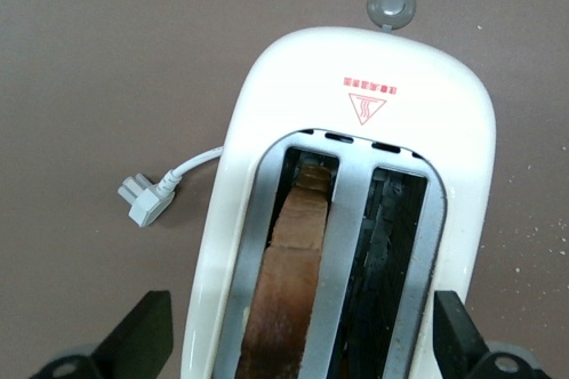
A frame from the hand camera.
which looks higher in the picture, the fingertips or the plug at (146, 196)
The plug at (146, 196)

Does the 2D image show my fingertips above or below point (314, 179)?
Below

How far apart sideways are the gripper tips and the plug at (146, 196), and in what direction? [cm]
Left 13.4cm

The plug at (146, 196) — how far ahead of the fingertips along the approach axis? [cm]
18.0cm

